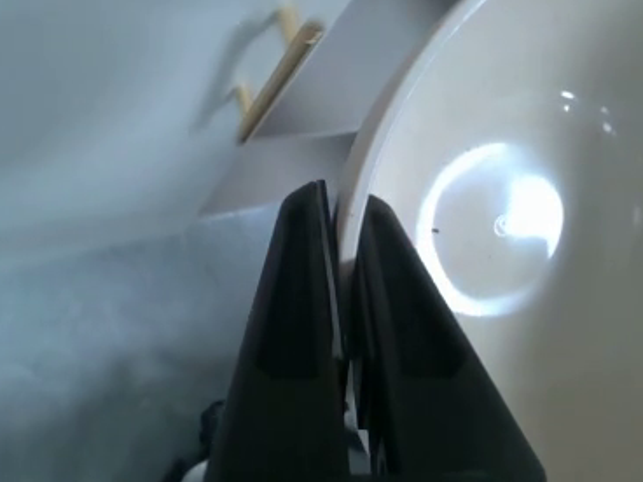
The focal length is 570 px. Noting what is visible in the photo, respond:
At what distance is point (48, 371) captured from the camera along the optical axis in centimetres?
82.5

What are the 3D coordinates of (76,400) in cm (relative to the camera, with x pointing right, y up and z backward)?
(-36.6, -23.9, -83.6)

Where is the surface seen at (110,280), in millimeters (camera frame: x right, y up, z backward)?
(-330, -62, -881)

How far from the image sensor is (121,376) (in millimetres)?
869

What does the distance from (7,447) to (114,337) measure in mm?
208

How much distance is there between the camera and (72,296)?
2.795 feet

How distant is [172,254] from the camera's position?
93.2 centimetres

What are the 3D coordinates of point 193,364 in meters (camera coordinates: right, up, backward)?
(-0.208, -0.199, -0.918)

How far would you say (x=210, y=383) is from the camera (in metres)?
0.93

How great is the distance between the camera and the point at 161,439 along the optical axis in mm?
880

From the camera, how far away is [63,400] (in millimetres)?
829

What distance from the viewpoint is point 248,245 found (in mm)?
995

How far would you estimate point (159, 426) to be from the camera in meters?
0.88

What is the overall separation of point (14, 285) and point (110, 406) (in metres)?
0.23
